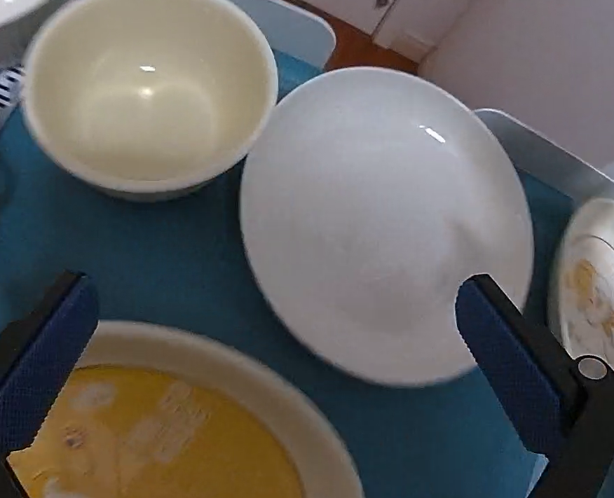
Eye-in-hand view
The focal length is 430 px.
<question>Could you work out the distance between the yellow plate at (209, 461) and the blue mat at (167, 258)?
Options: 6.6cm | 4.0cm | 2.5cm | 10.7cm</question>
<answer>10.7cm</answer>
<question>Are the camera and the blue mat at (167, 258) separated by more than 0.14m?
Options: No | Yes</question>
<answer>Yes</answer>
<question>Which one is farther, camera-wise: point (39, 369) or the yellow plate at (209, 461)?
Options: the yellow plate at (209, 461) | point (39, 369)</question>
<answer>the yellow plate at (209, 461)</answer>
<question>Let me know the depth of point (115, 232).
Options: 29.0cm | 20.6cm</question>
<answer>20.6cm</answer>
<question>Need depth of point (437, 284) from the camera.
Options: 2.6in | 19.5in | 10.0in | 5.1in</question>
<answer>10.0in</answer>
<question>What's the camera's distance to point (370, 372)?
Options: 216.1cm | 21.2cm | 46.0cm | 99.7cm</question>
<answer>21.2cm</answer>
